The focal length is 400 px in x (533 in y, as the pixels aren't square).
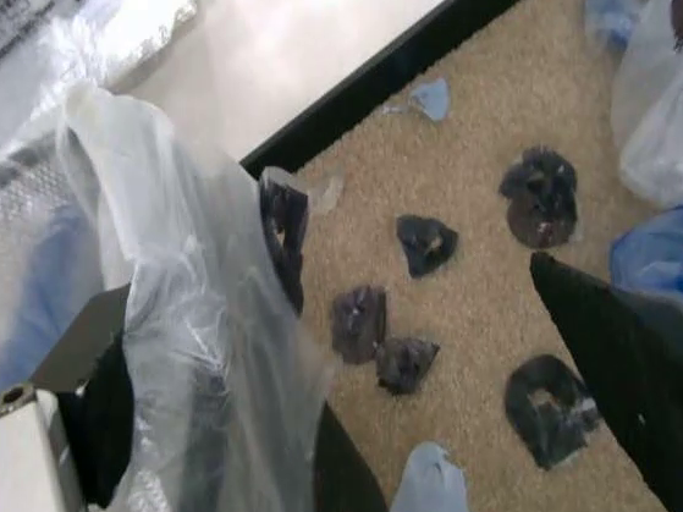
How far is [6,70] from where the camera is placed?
10.74 inches

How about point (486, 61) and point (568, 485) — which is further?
point (486, 61)

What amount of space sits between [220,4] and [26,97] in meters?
0.175

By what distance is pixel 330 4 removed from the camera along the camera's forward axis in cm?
41.2

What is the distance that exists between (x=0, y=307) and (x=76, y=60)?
19.2 centimetres

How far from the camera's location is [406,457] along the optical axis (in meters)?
0.324

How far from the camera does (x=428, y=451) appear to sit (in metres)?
0.319

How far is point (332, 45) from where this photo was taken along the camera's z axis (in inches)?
17.27

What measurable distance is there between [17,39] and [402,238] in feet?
1.128

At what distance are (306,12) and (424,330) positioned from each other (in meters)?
0.268

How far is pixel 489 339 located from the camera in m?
0.340

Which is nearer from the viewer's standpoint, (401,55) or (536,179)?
(536,179)

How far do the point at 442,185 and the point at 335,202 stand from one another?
0.122 m

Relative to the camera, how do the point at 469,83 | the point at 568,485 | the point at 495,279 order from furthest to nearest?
the point at 469,83
the point at 495,279
the point at 568,485

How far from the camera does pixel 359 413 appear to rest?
35.3cm

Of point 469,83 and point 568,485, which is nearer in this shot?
point 568,485

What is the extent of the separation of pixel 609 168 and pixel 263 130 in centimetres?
35.0

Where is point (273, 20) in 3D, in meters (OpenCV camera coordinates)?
(-0.070, -0.180, 0.397)

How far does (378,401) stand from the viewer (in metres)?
0.352

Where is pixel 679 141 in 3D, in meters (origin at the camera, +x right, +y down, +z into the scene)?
(0.227, -0.058, 0.275)

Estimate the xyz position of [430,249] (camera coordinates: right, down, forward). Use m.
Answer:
(0.087, -0.005, 0.394)

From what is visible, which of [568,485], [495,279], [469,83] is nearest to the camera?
[568,485]

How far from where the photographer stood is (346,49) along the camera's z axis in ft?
1.467
